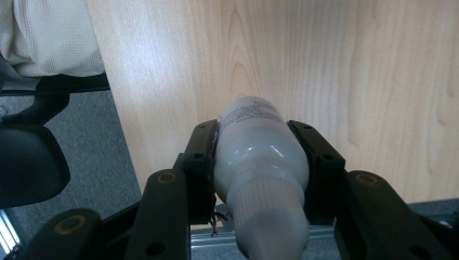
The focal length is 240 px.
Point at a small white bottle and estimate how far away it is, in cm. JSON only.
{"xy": [262, 169], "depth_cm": 6.9}
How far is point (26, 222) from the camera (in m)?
1.012
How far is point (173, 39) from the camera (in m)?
0.214
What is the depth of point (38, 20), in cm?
22.5
